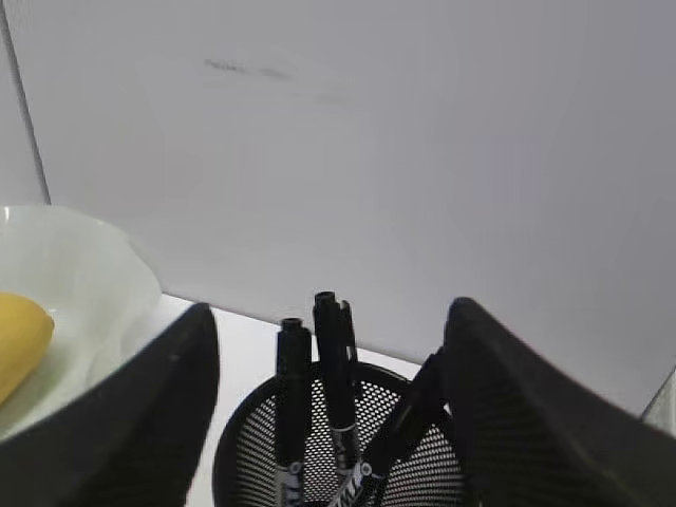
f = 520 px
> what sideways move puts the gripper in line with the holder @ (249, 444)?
Left 1.2in.
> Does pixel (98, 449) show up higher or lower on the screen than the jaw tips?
Lower.
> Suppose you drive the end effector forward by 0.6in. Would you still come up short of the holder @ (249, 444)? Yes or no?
Yes.
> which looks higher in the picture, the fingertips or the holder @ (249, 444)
The fingertips.
